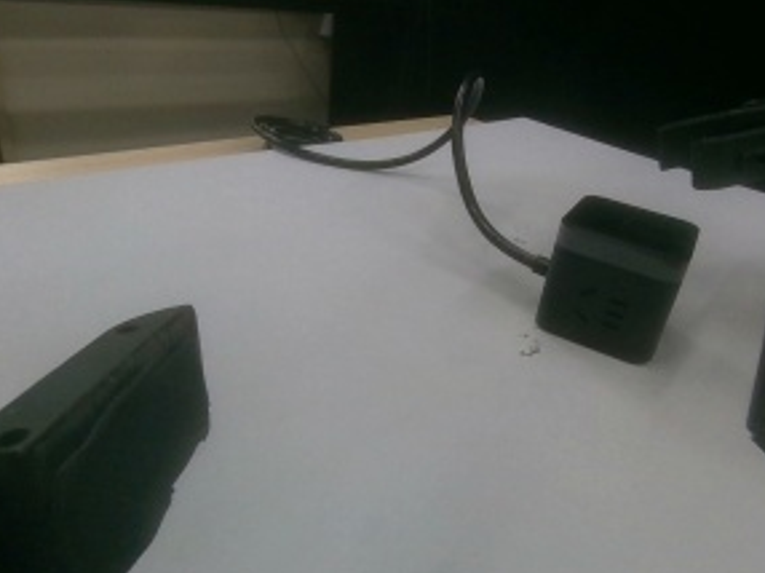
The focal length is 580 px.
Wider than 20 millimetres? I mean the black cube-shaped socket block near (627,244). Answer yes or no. yes
